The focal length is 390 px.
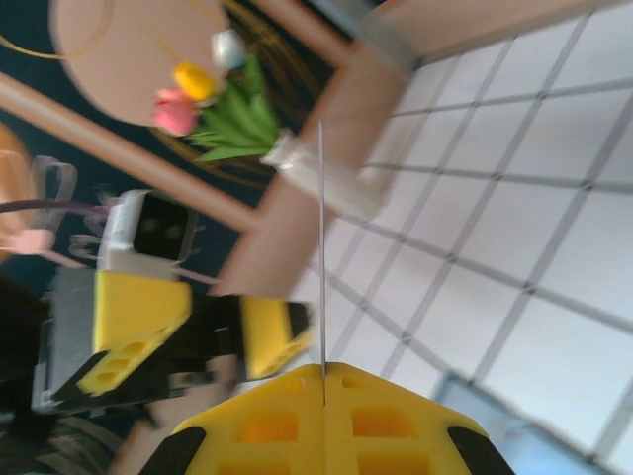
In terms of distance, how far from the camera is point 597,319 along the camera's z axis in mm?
275

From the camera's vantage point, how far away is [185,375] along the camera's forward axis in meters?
0.249

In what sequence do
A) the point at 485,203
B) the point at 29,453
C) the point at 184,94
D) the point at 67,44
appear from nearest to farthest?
the point at 29,453 < the point at 485,203 < the point at 184,94 < the point at 67,44

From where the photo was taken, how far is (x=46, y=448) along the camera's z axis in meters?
0.275

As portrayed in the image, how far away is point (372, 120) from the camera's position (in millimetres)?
735

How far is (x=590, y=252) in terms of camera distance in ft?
0.984

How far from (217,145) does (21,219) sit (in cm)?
35.0

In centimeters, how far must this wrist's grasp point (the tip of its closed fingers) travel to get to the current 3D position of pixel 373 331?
39.1

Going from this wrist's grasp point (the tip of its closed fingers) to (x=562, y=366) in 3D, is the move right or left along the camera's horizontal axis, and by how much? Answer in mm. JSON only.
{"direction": "right", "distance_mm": 177}

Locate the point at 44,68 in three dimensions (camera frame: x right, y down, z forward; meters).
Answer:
(-0.396, -0.251, 0.562)

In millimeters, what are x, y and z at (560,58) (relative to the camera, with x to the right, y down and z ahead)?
(262, -196, 415)

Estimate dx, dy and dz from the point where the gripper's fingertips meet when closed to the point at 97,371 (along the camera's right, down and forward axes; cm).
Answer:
(-9.4, 2.0, 7.0)

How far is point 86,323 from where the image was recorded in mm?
160

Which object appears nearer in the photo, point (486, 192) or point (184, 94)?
point (486, 192)

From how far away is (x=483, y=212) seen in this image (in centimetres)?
41.1

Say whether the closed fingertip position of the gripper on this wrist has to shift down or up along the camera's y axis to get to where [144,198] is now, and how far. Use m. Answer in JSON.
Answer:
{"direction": "up", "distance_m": 0.062}

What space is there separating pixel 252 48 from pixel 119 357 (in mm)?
616

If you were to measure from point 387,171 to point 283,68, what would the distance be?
26.1cm

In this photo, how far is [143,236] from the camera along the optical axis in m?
0.247

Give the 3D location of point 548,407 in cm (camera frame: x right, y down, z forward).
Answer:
(16.6, 11.8, 27.6)

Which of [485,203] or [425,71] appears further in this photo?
[425,71]

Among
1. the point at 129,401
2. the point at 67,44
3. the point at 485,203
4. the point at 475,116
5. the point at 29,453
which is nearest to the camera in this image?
the point at 129,401

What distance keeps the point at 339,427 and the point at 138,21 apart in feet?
2.284

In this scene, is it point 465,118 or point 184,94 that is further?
point 465,118

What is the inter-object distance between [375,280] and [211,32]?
474 millimetres

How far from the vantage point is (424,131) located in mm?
578

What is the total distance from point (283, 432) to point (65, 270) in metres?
0.154
